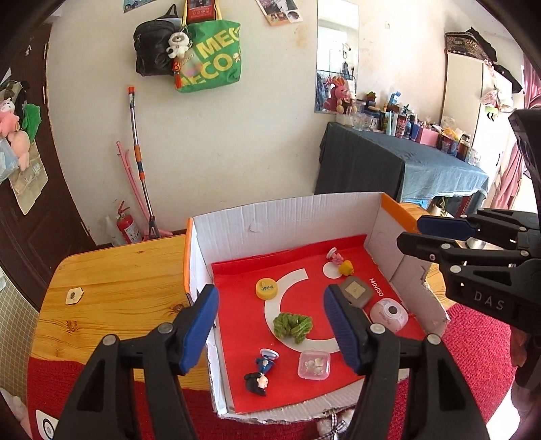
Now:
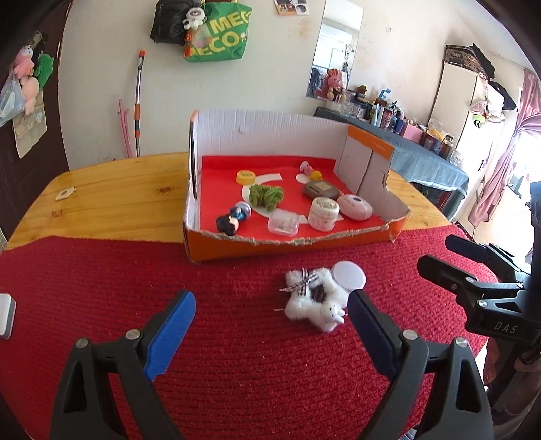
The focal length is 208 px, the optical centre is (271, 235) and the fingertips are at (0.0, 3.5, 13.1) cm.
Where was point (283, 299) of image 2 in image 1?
out of view
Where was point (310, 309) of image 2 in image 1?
out of view
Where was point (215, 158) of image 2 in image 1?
[227, 263]
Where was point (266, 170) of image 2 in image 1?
[289, 267]
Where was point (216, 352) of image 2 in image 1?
out of view
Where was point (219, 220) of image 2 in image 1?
[248, 381]
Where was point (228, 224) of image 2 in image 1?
[258, 388]
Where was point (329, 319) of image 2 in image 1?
out of view
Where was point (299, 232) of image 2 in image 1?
[331, 374]
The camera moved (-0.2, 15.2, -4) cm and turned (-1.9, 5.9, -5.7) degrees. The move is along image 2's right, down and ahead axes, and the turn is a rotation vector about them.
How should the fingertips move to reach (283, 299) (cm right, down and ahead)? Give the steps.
Same point in image 1: out of view, so can't triangulate
Depth ≈ 17.9 cm
Right of the camera ≈ 1.1 cm
Down from the camera ≈ 5.8 cm
From the fingertips = (right, down, depth) - fingertips = (1.1, 5.8, 17.9) - (0.0, 3.5, 13.1) = (1.1, 2.3, 4.8) cm
If I closed now, would that point be between the fingertips? no
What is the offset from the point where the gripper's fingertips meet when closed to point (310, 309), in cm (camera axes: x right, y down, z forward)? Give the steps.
Same point in image 1: out of view, so can't triangulate
Depth ≈ 15.9 cm
Right of the camera ≈ 3.2 cm
Down from the camera ≈ 6.0 cm
From the fingertips = (right, down, depth) - fingertips = (3.2, 6.0, 15.9) - (0.0, 3.5, 13.1) = (3.2, 2.5, 2.8) cm
If I closed now, would that point be between the fingertips? no
